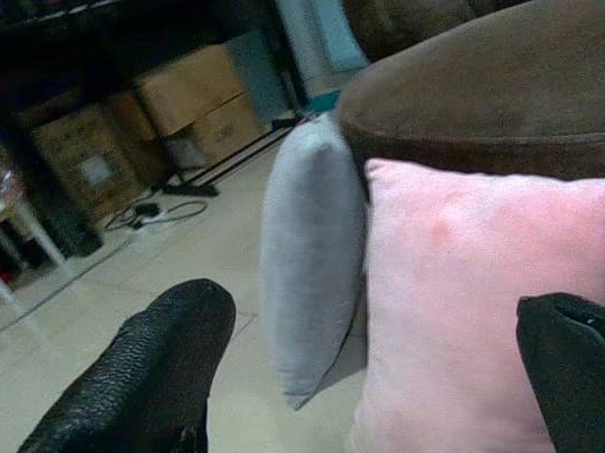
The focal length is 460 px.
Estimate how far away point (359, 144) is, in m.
0.597
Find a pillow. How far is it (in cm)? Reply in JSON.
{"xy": [314, 215], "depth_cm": 60.0}
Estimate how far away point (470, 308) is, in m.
0.391
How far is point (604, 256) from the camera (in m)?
0.334
